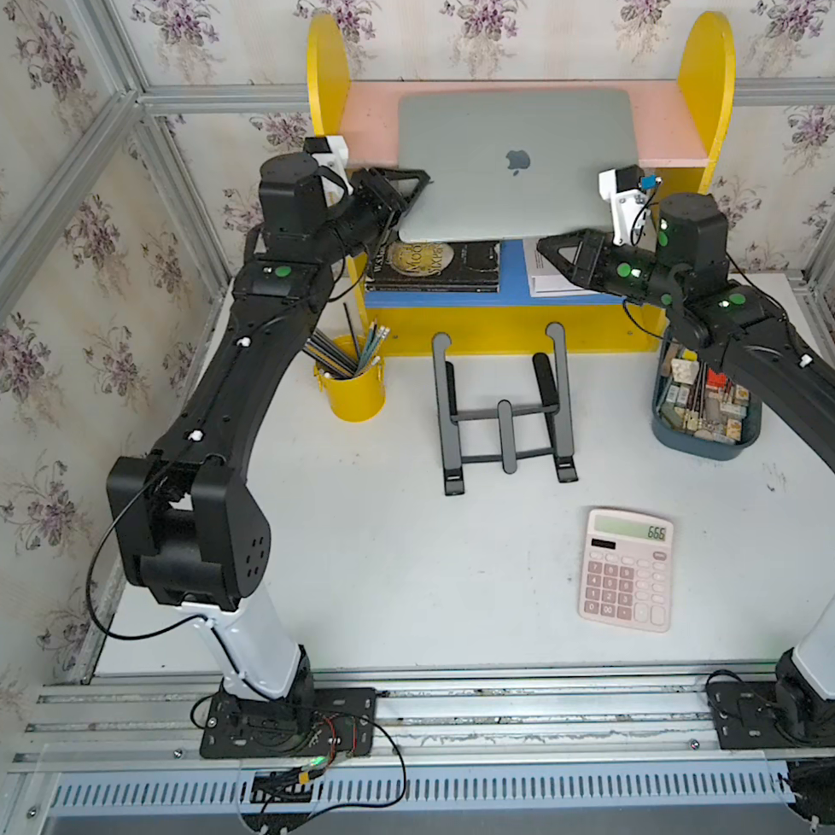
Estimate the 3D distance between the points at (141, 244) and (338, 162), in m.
0.486
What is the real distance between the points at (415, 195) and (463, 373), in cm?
41.9
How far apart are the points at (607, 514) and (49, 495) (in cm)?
73.8
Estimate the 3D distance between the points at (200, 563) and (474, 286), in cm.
61.1
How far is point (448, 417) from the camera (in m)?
0.942
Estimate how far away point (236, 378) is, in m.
0.520
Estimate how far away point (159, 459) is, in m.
0.465
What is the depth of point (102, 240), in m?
0.910
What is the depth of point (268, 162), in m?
0.619
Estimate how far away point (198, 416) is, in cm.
49.2
